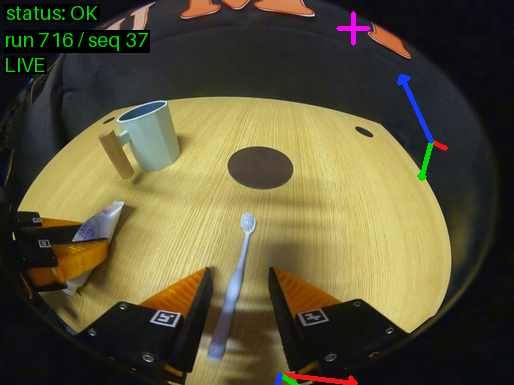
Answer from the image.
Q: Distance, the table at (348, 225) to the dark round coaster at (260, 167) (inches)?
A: 6
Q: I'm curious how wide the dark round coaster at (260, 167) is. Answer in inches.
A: 4
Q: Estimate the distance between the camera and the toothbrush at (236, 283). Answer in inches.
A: 5
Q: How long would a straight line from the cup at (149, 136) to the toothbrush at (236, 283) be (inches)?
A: 9
